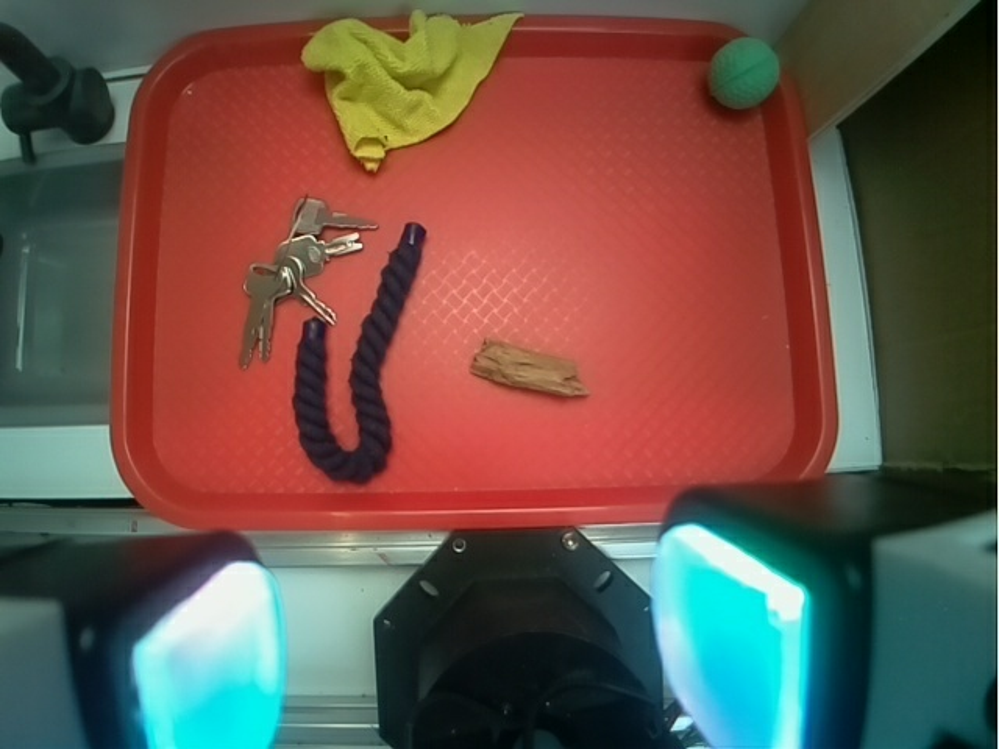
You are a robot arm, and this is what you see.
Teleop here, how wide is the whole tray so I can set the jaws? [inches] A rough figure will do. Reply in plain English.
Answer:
The whole tray is approximately 9 inches in width.
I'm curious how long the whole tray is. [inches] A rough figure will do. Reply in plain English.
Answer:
The physical length of the whole tray comes to roughly 16 inches.
